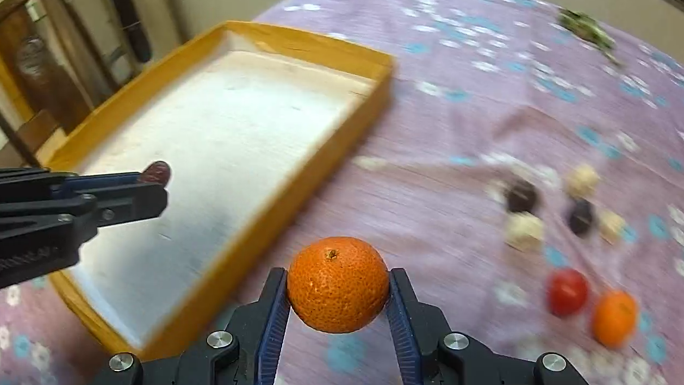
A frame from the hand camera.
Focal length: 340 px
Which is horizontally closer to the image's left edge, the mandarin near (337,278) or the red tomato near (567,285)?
The mandarin
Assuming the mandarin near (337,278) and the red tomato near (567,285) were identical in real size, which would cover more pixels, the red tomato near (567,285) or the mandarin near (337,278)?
The mandarin
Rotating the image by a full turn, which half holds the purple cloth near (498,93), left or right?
Right
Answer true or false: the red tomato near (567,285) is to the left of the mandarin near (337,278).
False
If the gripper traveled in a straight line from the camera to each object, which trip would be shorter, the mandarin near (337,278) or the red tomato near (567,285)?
The mandarin
